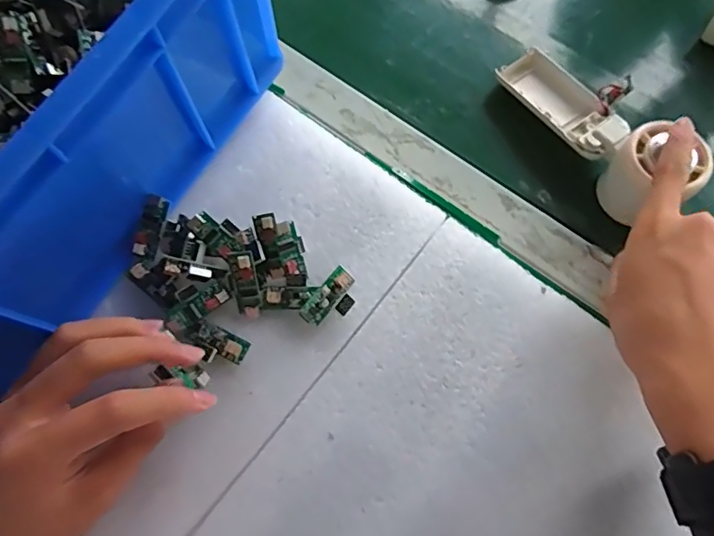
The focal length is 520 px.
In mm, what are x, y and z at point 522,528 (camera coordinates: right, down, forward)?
(90, 141, 277)

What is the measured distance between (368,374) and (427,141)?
0.187 meters

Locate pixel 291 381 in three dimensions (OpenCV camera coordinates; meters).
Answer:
(-0.038, 0.066, 0.301)

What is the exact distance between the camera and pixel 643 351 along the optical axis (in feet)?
0.829

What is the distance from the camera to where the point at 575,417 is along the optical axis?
0.964 feet

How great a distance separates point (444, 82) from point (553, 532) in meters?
0.325

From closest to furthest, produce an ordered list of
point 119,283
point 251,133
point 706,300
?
point 706,300 < point 119,283 < point 251,133

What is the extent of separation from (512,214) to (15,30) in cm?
31.8

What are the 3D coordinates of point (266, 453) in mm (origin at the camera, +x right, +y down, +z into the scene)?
(-50, 103, 289)

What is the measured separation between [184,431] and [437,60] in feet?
1.099

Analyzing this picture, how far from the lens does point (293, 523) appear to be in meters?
0.279

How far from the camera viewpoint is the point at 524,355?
30.7cm

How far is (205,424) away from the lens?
29.3cm

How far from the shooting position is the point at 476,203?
375 millimetres

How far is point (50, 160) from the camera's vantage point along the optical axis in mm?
228

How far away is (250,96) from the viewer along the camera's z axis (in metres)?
0.359

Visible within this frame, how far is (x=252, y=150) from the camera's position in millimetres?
352

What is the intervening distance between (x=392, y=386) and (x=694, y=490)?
15.2cm

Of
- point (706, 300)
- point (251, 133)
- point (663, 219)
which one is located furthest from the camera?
point (251, 133)

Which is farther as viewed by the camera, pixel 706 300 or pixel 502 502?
pixel 502 502

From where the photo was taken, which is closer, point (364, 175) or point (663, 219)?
point (663, 219)

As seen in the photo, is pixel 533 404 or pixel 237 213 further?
pixel 237 213

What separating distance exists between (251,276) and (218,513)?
130mm
